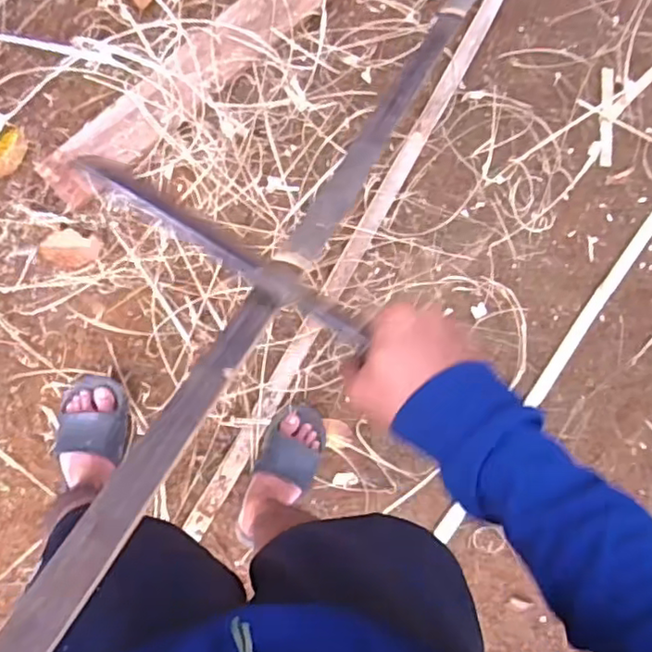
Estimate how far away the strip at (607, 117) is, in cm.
136.9
